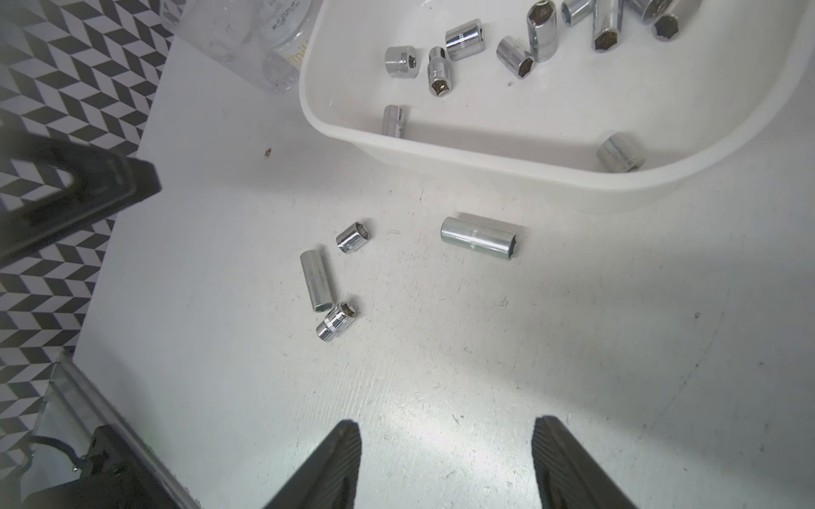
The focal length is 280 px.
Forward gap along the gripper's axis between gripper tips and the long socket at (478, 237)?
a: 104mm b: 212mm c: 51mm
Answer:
a: 104mm
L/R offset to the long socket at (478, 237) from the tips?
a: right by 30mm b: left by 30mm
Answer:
a: right by 30mm
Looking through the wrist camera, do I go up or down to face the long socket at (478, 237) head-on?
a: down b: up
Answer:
b: up
